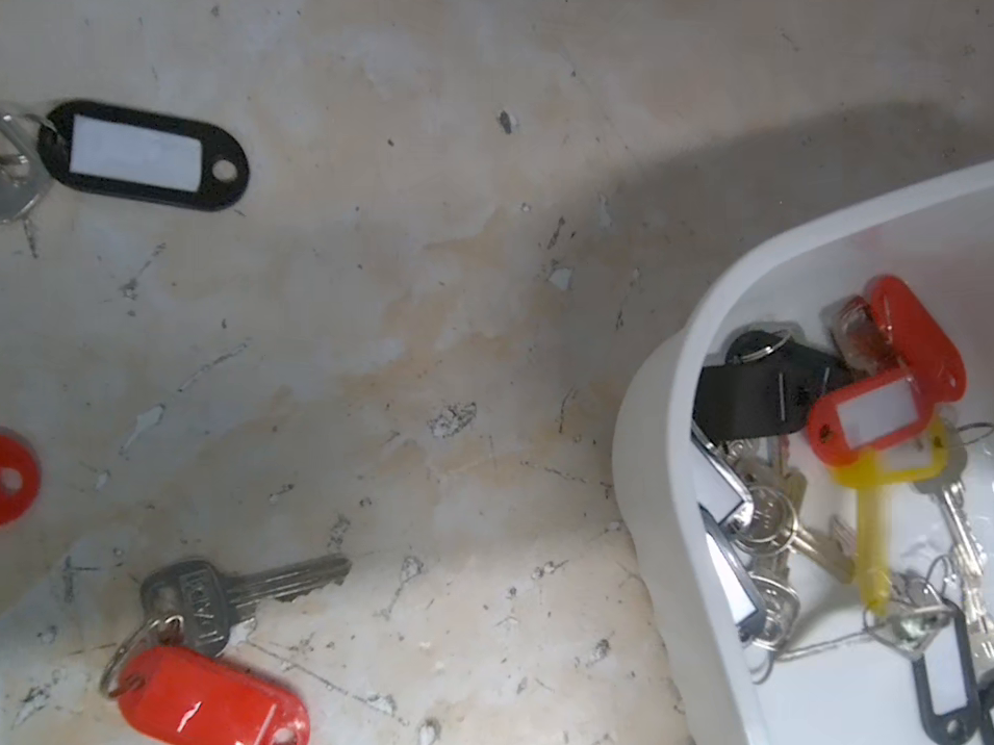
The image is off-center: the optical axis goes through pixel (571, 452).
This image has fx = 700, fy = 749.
> Relative to the camera, what is the 3D location of the black tag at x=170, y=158? Give three values in centimeters along the axes x right, y down, z forward.
(-10.0, -7.4, 18.3)
